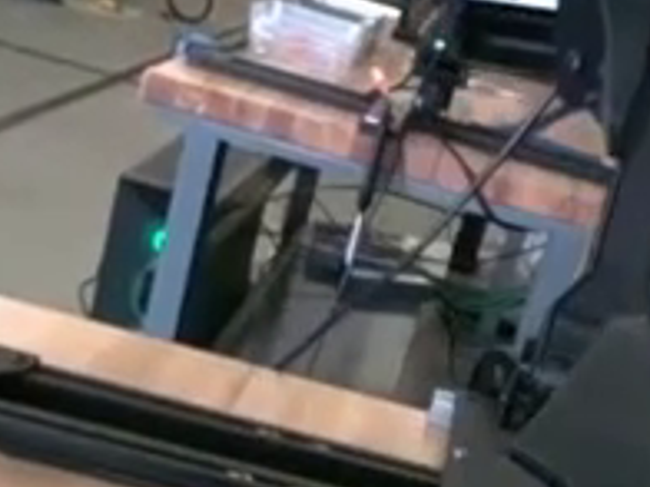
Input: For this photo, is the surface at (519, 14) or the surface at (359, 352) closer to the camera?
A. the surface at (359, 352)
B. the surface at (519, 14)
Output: B. the surface at (519, 14)
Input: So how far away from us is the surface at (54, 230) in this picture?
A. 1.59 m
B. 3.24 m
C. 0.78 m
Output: B. 3.24 m
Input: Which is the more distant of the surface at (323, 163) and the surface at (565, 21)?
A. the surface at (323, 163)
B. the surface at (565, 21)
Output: A. the surface at (323, 163)
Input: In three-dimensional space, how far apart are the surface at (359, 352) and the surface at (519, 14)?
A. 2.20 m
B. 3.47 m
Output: A. 2.20 m
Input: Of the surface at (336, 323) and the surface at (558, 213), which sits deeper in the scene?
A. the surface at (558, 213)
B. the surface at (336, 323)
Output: B. the surface at (336, 323)
